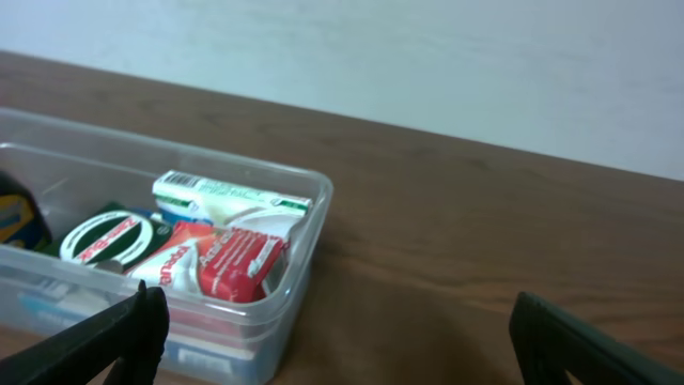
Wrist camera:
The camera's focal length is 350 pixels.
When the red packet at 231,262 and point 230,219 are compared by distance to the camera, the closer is the red packet at 231,262.
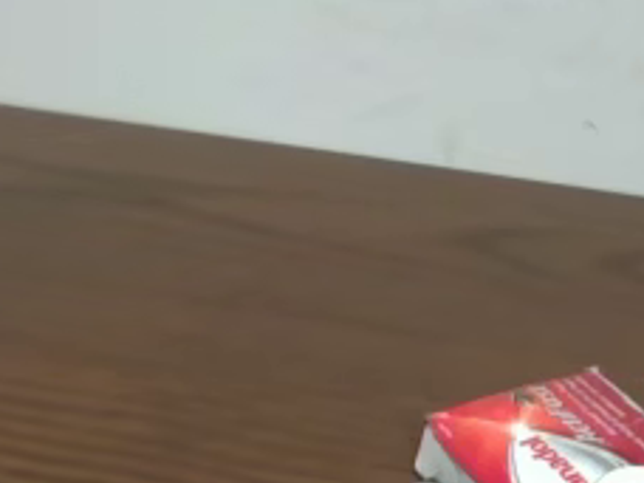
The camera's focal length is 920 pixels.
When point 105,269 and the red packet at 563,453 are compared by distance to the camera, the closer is the red packet at 563,453.
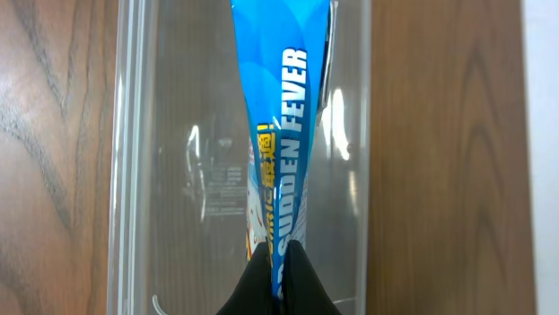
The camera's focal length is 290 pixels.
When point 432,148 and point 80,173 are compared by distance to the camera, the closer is point 80,173.
